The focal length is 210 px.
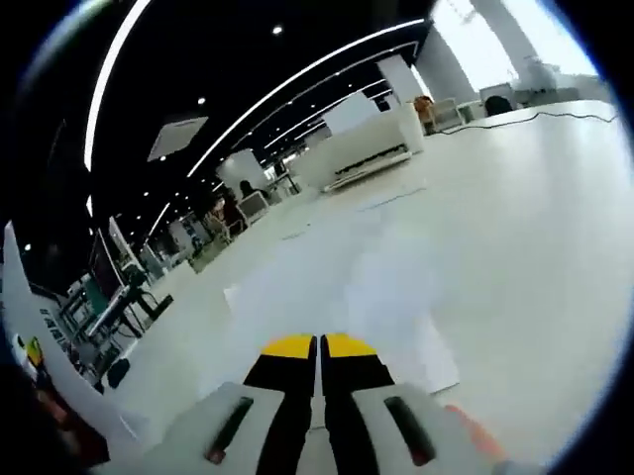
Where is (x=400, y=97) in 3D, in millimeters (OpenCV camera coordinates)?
(2101, -3608, 4049)

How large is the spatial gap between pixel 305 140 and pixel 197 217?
11.566 ft

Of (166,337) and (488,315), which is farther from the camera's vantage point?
(166,337)

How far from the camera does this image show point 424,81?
3.858 m

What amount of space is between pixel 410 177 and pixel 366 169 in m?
0.173

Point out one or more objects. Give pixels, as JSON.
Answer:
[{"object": "table", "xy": [515, 218]}]

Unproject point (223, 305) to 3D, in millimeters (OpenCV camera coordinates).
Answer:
(-151, 105, 300)

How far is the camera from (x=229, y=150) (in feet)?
15.970

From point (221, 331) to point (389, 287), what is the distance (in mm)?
209

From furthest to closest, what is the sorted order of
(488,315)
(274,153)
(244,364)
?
(274,153) > (244,364) > (488,315)

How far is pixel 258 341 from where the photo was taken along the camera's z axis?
17.7 cm

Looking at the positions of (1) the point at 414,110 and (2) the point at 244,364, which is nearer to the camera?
(2) the point at 244,364

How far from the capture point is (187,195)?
15.241ft

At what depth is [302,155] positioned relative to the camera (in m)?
0.598

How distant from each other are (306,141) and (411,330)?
572.7cm

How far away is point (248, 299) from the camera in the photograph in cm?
27.1

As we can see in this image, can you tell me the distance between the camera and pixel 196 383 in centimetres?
15.2

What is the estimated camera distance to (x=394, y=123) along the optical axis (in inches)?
18.62
